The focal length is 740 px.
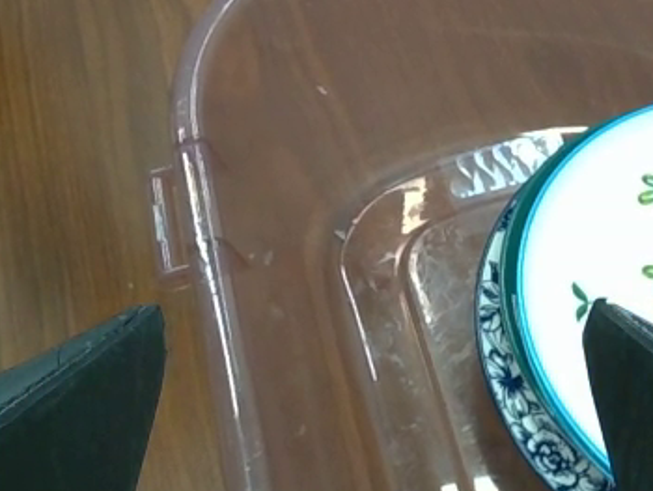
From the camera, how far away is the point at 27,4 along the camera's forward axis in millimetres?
543

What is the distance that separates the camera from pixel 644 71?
0.388 metres

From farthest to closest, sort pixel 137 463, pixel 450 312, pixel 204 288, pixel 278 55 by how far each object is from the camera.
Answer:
pixel 450 312 → pixel 278 55 → pixel 204 288 → pixel 137 463

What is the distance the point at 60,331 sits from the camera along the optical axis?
422 mm

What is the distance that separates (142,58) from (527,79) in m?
0.258

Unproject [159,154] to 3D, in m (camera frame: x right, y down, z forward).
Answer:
(-0.103, -0.057, 0.465)

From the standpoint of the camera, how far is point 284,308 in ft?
1.330

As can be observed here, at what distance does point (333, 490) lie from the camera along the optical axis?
0.359 meters

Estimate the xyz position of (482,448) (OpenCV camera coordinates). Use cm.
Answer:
(7.6, 9.9, 35.3)

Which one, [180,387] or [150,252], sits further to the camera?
[150,252]

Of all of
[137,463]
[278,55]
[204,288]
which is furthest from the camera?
[278,55]

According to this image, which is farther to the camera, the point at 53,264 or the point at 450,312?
the point at 53,264

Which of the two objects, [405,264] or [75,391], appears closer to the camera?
[75,391]

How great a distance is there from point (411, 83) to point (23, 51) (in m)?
0.295

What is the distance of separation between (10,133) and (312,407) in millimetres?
277

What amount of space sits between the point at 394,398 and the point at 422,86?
0.165 meters

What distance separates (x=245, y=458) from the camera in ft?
0.703

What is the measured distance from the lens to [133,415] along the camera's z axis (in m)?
0.134

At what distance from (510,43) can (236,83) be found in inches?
6.26

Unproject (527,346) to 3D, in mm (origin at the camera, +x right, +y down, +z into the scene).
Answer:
(83, 41, 298)

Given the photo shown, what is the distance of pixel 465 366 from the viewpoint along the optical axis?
14.66 inches

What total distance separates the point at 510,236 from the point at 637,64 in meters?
0.140

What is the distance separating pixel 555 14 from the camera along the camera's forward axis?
0.358 m
